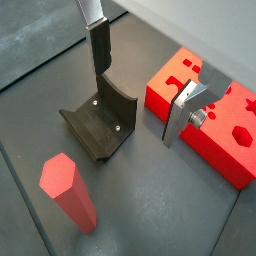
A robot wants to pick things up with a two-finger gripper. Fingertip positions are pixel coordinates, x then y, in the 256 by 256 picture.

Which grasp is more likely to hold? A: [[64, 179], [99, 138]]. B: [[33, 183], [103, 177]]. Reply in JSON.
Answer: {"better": "B", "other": "finger_hits_object"}

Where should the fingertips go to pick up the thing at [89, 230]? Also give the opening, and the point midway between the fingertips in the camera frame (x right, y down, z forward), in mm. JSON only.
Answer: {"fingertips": [[46, 215], [87, 166]], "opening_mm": 53, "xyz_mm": [-60, 49, 165]}

